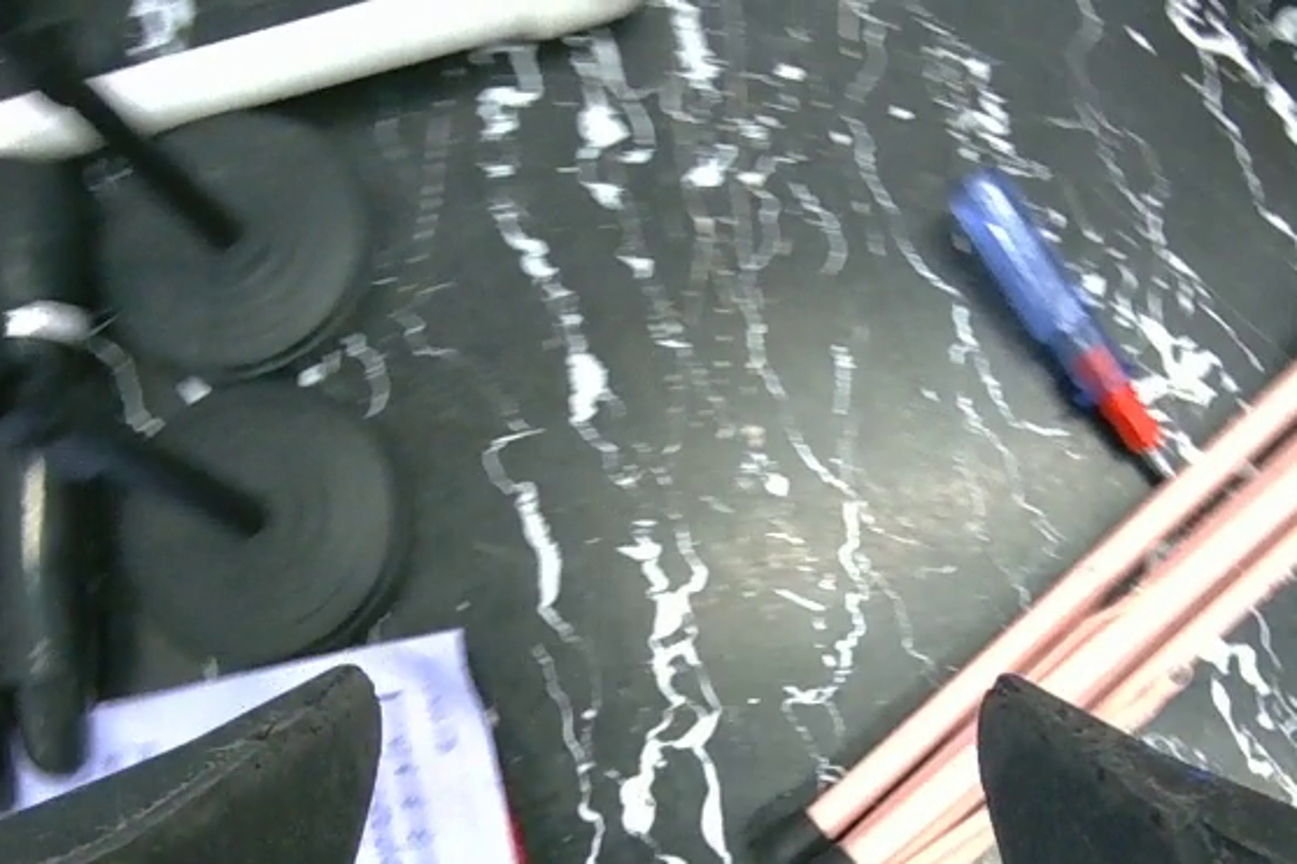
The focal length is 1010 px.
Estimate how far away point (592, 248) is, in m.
0.403
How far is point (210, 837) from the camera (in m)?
0.097
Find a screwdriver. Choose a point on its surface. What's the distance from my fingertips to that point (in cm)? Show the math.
Where the fingertips would meet: at (676, 688), depth: about 14.9 cm
Screwdriver: at (988, 208), depth: about 37.0 cm
Ahead = object depth - fingertip depth = 37.0 - 14.9 = 22.1 cm
Right of the fingertips: about 11.2 cm
Down from the fingertips: about -15.0 cm
Distance = sqrt(ahead^2 + right^2 + down^2) = sqrt(22.1^2 + 11.2^2 + (-15.0)^2) = 29.0 cm
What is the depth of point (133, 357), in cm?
40.2
